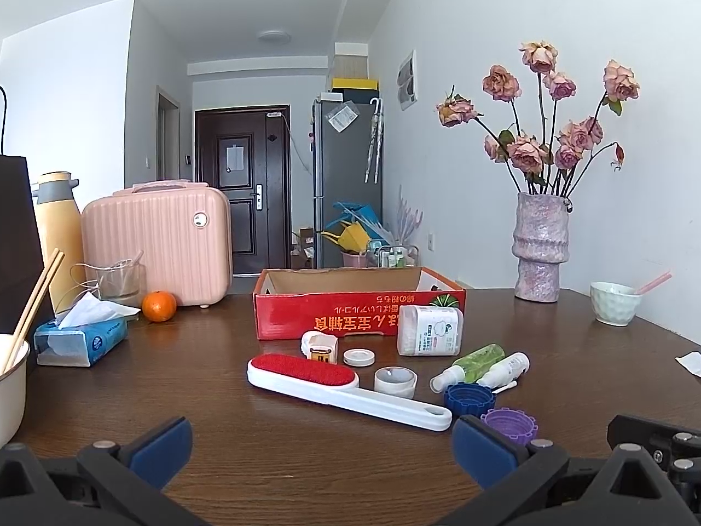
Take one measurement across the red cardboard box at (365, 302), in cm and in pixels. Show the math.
Real size ≈ 32.3 cm
Opposite edges: (254, 305), (464, 300)
Apparent size = √((464 − 254)² + (305 − 300)²) = 210 px
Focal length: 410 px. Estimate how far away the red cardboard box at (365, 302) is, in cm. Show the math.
Distance from the camera = focal length × real size ÷ apparent size = 410 × 32.3 ÷ 210 = 63.1 cm
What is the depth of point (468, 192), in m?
1.661
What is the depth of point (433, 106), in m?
1.941
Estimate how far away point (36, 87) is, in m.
2.259
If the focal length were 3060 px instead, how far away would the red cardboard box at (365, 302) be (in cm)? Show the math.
Distance from the camera = focal length × real size ÷ apparent size = 3060 × 32.3 ÷ 210 = 470.7 cm
